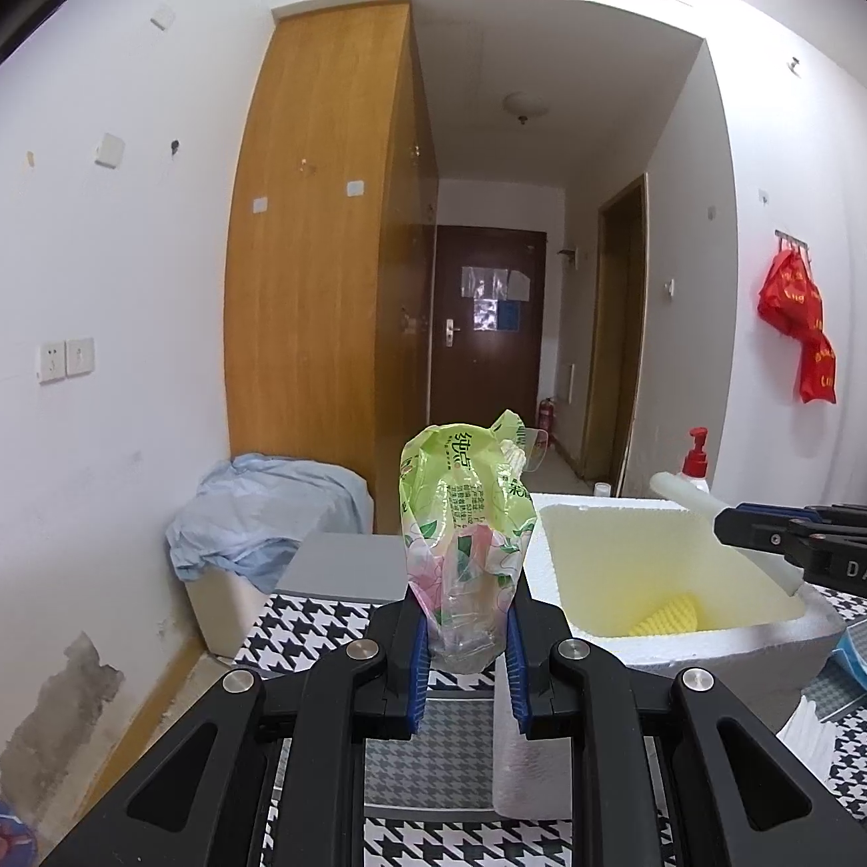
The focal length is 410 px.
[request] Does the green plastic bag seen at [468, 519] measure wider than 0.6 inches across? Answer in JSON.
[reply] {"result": true}
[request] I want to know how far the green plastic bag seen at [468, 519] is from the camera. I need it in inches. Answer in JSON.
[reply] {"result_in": 4.3}
